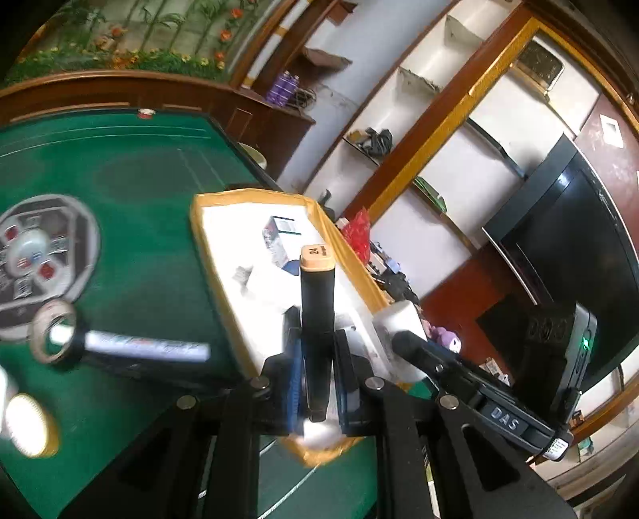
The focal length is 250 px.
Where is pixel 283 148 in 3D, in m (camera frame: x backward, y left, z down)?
(-1.521, 0.236, -0.820)

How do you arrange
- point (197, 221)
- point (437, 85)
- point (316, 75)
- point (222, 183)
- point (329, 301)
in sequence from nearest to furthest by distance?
1. point (329, 301)
2. point (197, 221)
3. point (222, 183)
4. point (437, 85)
5. point (316, 75)

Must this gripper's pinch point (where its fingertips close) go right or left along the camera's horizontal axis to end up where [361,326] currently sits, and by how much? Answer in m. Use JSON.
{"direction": "right", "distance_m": 0.052}

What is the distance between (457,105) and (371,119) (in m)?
0.47

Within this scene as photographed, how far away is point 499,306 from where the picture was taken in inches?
38.25

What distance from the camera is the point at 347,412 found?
69mm

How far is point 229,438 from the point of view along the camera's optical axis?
5.1 centimetres

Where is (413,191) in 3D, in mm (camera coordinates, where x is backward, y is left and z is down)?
(-1169, -495, -405)

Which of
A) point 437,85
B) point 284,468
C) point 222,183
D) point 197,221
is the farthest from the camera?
point 437,85

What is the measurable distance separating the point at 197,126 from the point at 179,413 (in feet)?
1.96

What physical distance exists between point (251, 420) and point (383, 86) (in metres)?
1.34

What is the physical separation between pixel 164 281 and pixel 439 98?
1.29m

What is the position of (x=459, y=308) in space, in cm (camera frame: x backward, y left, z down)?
(-112.5, -73.7, 20.5)

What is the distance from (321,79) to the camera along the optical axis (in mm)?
1288

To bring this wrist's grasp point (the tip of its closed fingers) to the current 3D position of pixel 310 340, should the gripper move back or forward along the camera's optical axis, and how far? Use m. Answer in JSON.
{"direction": "back", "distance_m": 0.022}

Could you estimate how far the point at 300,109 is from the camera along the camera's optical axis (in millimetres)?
1352

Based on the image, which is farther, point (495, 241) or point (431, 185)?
point (431, 185)

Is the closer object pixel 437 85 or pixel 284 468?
pixel 284 468

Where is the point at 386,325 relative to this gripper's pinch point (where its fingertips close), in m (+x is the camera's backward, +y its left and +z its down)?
(-0.065, -0.057, 0.012)

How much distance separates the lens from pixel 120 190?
0.24 metres

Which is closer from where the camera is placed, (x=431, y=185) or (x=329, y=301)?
(x=329, y=301)

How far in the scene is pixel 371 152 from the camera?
3.758ft

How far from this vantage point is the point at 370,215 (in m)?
1.29

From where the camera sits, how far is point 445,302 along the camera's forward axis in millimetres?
1170

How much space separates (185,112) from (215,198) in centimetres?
41.4

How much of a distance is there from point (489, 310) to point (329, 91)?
1.60 meters

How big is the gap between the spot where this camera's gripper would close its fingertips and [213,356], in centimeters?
13.5
